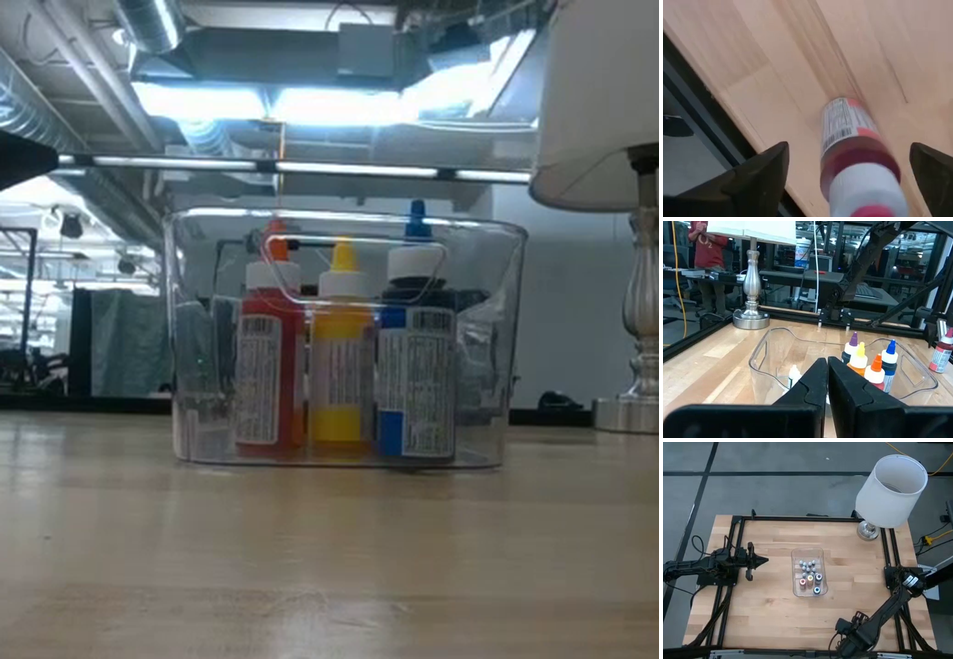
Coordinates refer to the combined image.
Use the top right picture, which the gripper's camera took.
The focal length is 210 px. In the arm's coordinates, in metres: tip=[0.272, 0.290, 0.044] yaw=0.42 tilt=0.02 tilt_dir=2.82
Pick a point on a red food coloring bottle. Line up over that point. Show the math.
Red food coloring bottle: at (855, 158)
Where the gripper would land: (855, 152)
Error right in the image: about -0.001 m
Error up in the image: about 0.007 m, ignoring height (the point only appears below the landing spot because of the viewpoint)
Image right, in the arm's axes = (cos(yaw), sin(yaw)) = (cos(0.42), sin(0.42)) = (0.913, 0.408)
Image up, in the arm's axes = (-sin(yaw), cos(yaw)) = (-0.408, 0.913)
Move = error right * image right + error up * image up = -0.001 * (0.913, 0.408) + 0.007 * (-0.408, 0.913) = (-0.004, 0.006) m
Goal = tip + move = (0.272, 0.290) + (-0.004, 0.006) = (0.268, 0.296) m
Distance to move = sqrt((-0.004)^2 + 0.006^2) = 0.007 m
Already lined up (within 0.02 m)? 0.007 < 0.02, so yes
